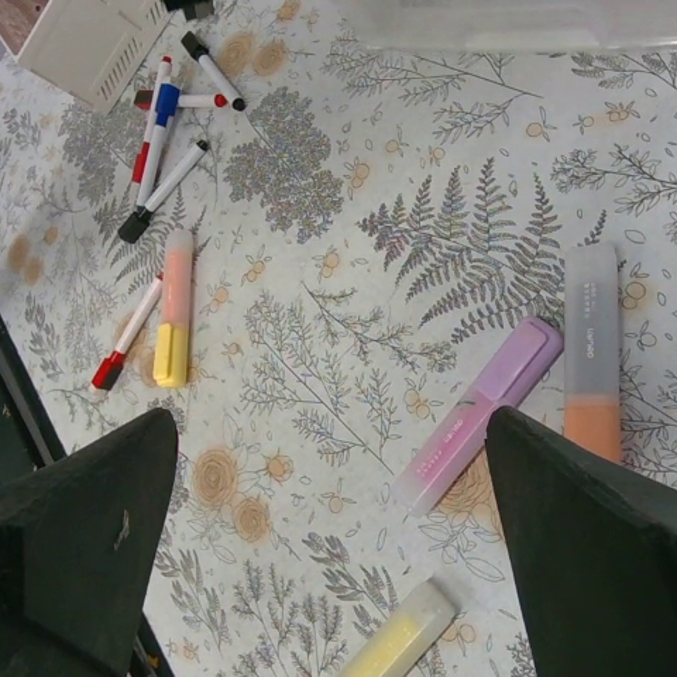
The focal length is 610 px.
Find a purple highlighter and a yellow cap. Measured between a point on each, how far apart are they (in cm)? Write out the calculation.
Purple highlighter: pixel (514, 373), depth: about 29.5 cm
Yellow cap: pixel (172, 334), depth: about 43.6 cm
Gap in the image plane: about 20.3 cm
Depth gap = 43.6 - 29.5 = 14.1 cm
Straight-line distance = sqrt(gap in the image plane^2 + depth gap^2) = sqrt(20.3^2 + 14.1^2) = 24.7 cm
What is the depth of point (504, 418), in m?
0.136
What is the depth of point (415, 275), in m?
0.354
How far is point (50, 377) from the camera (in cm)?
53.8
